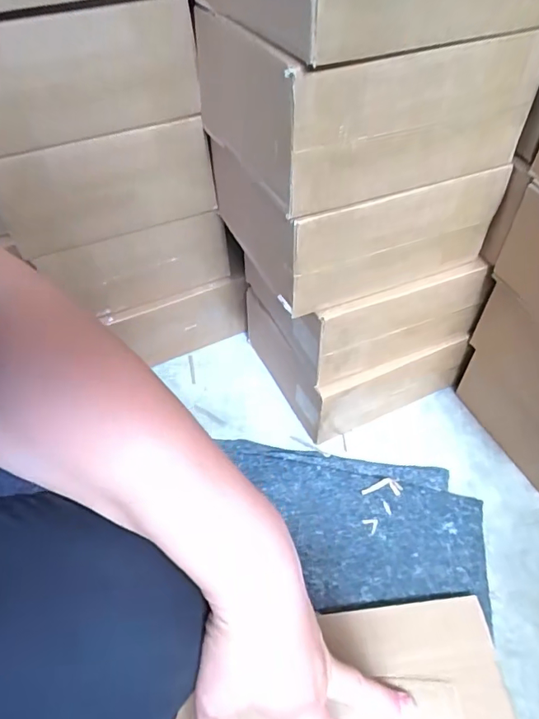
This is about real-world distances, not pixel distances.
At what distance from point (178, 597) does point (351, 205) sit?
14.30 inches

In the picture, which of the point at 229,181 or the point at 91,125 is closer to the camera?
the point at 91,125

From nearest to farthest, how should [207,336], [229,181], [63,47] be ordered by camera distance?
[63,47] < [229,181] < [207,336]

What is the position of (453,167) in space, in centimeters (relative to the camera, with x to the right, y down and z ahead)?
(17.9, -18.7, 49.2)

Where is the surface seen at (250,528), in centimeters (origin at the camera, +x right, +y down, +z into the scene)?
(-1.0, 8.9, 26.6)

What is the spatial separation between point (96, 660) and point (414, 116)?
45.2 centimetres

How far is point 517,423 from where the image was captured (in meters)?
0.71

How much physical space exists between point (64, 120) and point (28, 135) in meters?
0.04

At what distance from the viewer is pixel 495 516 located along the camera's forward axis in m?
0.68

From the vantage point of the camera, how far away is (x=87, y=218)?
24.68 inches

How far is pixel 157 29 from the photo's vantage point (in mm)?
486

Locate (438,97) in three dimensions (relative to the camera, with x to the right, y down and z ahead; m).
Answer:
(0.143, -0.221, 0.427)

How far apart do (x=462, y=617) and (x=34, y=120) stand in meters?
0.72

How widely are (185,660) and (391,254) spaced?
427 mm

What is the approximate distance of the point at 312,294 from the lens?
1.763 feet

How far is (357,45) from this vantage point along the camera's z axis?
36.2cm

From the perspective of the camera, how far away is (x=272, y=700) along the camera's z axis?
0.901ft

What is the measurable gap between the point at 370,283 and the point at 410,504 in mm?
311

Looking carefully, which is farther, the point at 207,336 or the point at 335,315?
the point at 207,336

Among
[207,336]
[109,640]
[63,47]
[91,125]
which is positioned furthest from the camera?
[207,336]

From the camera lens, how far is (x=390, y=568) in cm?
63.2

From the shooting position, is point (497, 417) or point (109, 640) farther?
point (497, 417)

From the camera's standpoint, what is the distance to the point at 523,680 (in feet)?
1.89
